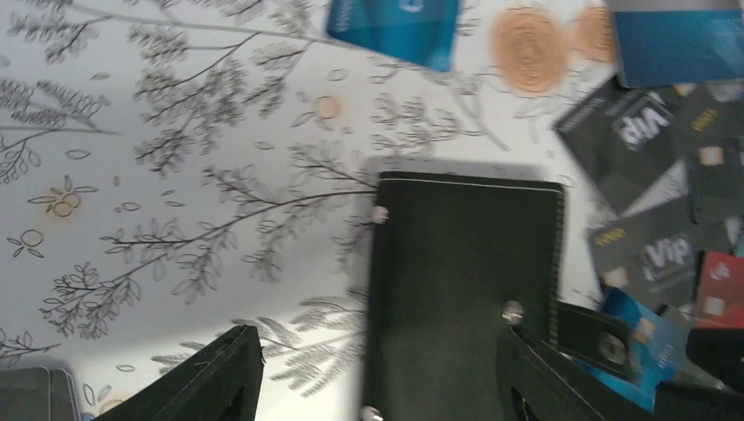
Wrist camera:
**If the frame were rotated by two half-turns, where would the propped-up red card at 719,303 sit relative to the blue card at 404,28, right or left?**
right

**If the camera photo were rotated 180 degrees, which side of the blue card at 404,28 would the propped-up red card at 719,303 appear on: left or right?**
left

